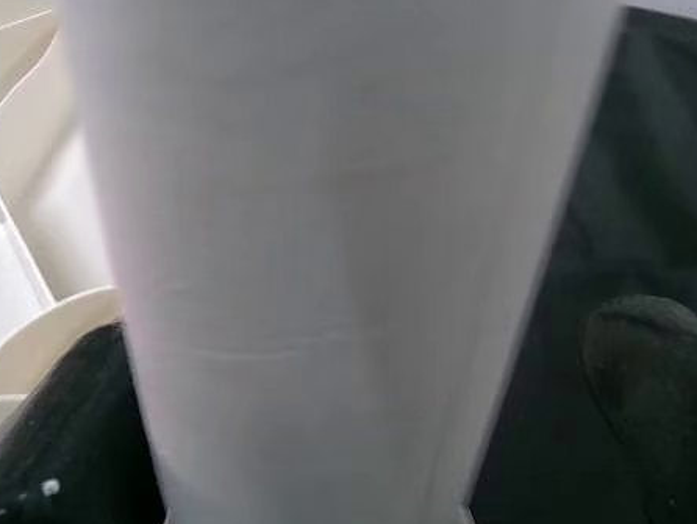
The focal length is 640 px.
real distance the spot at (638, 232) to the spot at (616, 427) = 17.1 cm.
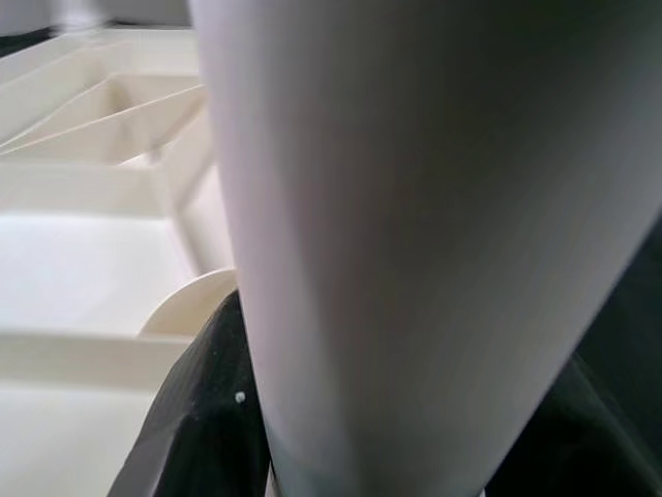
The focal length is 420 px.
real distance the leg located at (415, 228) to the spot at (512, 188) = 1.1 cm.
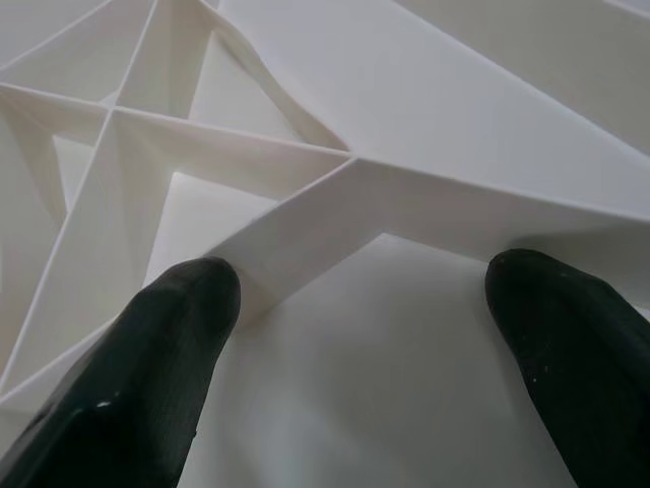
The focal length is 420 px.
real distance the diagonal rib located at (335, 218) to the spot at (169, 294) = 4.2 cm.
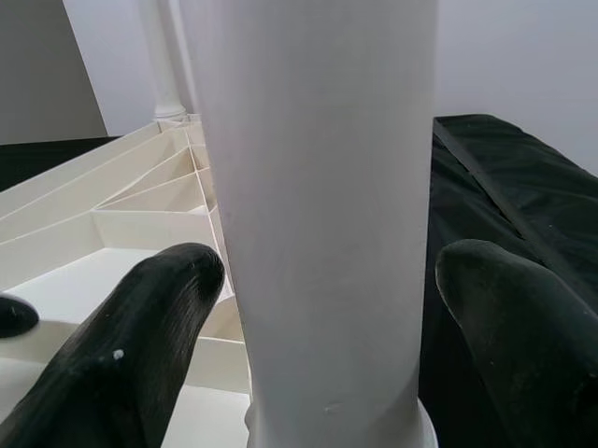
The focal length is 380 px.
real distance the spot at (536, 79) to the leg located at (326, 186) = 53.4 cm.
